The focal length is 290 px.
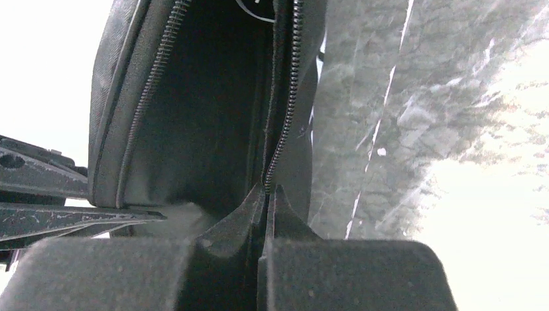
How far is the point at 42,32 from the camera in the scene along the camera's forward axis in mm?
493

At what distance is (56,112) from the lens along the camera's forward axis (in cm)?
54.3

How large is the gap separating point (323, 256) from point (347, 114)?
8.42 inches

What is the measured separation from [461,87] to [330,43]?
0.11 metres

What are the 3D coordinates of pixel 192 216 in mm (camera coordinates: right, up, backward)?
(-57, -42, -202)

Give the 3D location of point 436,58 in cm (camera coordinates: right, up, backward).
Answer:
(10.3, 6.2, -17.8)

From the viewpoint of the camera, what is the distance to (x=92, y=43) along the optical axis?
53.9 cm

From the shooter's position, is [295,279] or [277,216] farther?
[277,216]

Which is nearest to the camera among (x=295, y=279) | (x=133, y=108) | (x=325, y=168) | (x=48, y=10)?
(x=295, y=279)

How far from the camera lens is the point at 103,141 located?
0.414 ft

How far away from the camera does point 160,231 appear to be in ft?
0.61

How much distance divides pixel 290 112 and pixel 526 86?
0.13 m

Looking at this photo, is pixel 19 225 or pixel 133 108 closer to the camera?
pixel 133 108

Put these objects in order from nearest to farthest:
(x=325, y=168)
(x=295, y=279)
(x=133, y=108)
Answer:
(x=295, y=279) → (x=133, y=108) → (x=325, y=168)

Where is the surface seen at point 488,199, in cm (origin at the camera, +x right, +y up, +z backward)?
(12.4, -2.6, -16.3)

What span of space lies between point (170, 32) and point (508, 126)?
176 millimetres

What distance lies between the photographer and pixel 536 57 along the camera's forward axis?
0.14 meters

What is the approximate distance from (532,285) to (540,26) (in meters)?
0.14

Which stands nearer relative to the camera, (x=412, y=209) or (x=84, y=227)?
(x=84, y=227)

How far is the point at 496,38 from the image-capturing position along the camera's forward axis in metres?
0.15

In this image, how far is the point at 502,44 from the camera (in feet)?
0.50

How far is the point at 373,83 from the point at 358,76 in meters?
0.01

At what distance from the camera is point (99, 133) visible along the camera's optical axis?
12.5 centimetres
